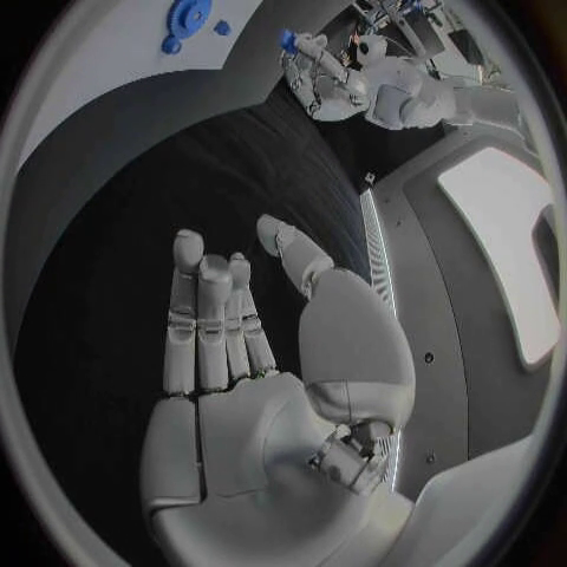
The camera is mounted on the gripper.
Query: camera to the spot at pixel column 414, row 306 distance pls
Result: 1127mm.
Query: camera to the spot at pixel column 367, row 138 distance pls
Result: 1720mm.
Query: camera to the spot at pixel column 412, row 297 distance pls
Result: 1170mm.
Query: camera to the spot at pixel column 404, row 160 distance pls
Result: 1681mm.
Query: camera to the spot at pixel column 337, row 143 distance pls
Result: 1946mm.
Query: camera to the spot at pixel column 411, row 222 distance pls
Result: 1411mm.
